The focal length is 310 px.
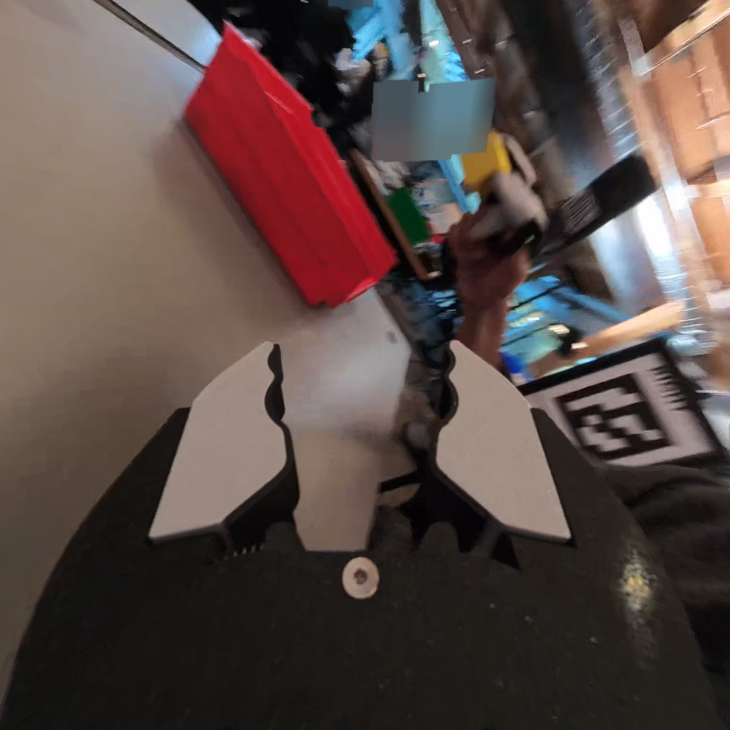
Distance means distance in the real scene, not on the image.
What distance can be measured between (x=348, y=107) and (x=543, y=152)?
4.599 metres

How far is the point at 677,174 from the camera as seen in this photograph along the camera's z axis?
2.814 metres

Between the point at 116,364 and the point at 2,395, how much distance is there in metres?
0.048

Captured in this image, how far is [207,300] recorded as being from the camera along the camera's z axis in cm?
25.9

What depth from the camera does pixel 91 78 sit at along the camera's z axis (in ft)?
0.846

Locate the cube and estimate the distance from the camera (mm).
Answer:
(484, 168), 248 mm

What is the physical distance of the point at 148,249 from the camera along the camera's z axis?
9.09 inches

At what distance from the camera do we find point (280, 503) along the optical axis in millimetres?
71

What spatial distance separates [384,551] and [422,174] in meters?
4.067

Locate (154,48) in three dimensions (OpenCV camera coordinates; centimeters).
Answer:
(-25.4, -38.2, 36.9)

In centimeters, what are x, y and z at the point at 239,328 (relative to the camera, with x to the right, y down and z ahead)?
(-11.3, -3.3, 27.7)

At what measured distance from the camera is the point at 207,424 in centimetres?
8.3

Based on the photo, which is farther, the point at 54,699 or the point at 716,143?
the point at 716,143

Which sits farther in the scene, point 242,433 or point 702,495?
point 702,495

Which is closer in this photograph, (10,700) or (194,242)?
(10,700)

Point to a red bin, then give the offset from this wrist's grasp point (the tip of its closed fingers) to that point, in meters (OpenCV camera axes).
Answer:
(284,189), offset (-0.091, -0.191, 0.208)

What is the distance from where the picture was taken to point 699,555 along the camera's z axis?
0.895ft

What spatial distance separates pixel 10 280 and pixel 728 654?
1.668ft

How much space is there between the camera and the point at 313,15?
8.414 feet
